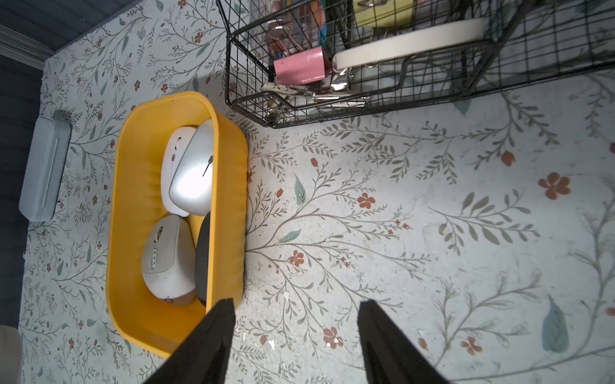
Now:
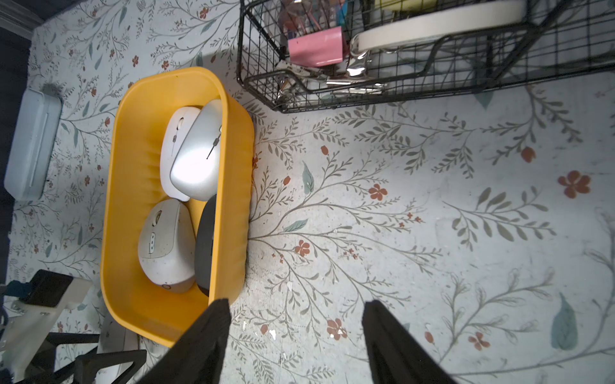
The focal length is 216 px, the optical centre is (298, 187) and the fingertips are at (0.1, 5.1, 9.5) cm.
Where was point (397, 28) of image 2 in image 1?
[368, 48]
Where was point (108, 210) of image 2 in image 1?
[113, 228]
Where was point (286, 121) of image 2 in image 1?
[277, 136]
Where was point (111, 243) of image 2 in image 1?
[116, 259]
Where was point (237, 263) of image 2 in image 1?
[235, 275]
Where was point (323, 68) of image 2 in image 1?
[308, 85]
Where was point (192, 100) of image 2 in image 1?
[188, 120]
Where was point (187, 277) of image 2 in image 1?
[188, 291]
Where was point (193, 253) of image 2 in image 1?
[193, 267]
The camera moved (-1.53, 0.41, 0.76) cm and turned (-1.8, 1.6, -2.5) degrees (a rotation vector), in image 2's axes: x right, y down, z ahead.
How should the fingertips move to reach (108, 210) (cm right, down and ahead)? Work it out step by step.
Same point in image 1: (113, 228)
Lens distortion: small
Without the rotation = (113, 228) rotated by (1.8, -1.6, 2.5) degrees = (102, 214)
Shift in x = 102 - 108 = -6 px, too small to triangulate
Depth by eye ≈ 24.8 cm
Right of the camera = (x - centre x) × depth / focal length = (108 - 298) × 24.8 / 216 = -21.8 cm
Down from the camera = (y - centre y) × depth / focal length = (210 - 187) × 24.8 / 216 = 2.6 cm
Offset = (right, down, depth) - fingertips = (-21.8, 2.6, 24.8) - (0.1, 5.1, 9.5) = (-21.9, -2.5, 15.3) cm
Between the fingers? no
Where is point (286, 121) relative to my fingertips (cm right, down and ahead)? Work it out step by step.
Same point in image 1: (277, 136)
Lens distortion: small
Without the rotation = (277, 136) rotated by (1.8, -1.6, 2.5) degrees = (273, 128)
Shift in x = 273 - 286 = -13 px
Pixels from centre = 273 - 298 = -25 px
Depth = (focal length × move right - pixels from centre × move ahead) / shift = (216 × (-1.53) - (-25) × 0.76) / (-13) = (-330.48 - (-19)) / (-13) = -311.48 / (-13) = 24.0 cm
Right of the camera ≈ -1.2 cm
Down from the camera ≈ -6.8 cm
Offset = (right, down, depth) - fingertips = (-1.2, -6.8, 24.0) - (0.1, 5.1, 9.5) = (-1.3, -11.9, 14.5) cm
Between the fingers? no
